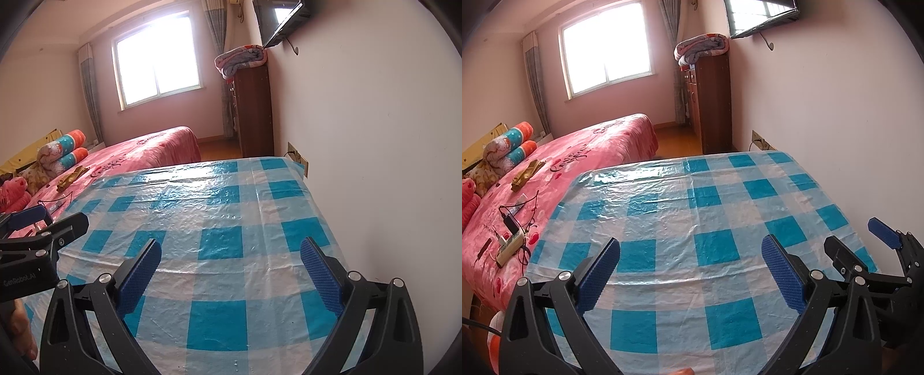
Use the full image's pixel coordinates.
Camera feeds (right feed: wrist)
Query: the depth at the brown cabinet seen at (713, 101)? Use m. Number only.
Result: 1.446
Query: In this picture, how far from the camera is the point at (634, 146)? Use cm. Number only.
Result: 108.4
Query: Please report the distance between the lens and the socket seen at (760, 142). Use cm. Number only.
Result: 108.5
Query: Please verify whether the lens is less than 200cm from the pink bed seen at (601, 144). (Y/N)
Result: Y
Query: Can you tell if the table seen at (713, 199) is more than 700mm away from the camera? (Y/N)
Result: N
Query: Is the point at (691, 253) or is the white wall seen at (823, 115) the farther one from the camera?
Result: white wall seen at (823, 115)
